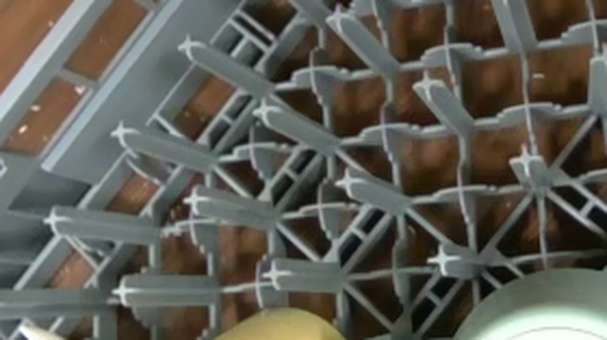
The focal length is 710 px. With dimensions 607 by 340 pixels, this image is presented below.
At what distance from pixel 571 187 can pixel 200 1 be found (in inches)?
8.91

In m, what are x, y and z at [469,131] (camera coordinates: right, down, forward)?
(0.087, -0.021, 0.360)

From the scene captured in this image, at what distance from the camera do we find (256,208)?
0.39 metres

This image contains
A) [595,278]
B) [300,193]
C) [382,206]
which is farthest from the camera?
[300,193]

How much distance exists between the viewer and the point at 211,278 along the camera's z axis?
405mm

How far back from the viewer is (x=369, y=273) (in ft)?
1.22

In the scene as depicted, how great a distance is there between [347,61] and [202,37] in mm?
88

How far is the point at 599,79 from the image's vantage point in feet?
1.00

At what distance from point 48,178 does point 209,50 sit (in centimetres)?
11.9

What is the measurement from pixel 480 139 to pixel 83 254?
0.805 feet

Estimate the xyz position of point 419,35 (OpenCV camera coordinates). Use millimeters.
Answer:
(65, -75, 388)

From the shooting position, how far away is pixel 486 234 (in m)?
0.35

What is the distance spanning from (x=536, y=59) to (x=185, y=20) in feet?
0.64

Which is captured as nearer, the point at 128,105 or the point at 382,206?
the point at 382,206

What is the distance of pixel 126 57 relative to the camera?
40.1 cm

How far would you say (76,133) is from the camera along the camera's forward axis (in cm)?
40.9

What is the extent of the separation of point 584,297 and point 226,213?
0.19 metres

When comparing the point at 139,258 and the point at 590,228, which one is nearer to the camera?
the point at 590,228

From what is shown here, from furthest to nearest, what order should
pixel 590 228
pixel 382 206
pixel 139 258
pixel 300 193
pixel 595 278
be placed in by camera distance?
pixel 139 258 > pixel 300 193 > pixel 382 206 > pixel 590 228 > pixel 595 278

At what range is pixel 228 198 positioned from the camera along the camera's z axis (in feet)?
1.25

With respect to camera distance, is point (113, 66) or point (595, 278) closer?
point (595, 278)

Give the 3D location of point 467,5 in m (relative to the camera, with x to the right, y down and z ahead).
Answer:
(0.091, -0.091, 0.381)

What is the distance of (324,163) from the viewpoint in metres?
0.40
